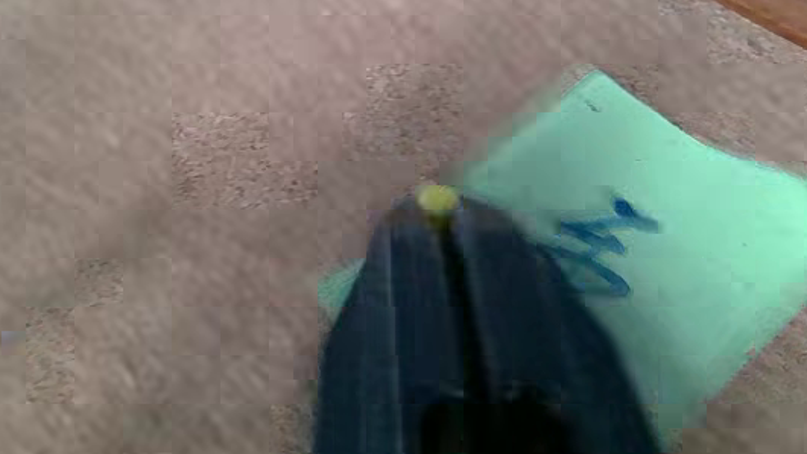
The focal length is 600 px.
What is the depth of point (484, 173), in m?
0.106
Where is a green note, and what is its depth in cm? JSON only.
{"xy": [692, 292], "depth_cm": 9.3}
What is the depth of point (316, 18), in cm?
12.9
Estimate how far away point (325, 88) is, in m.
0.119
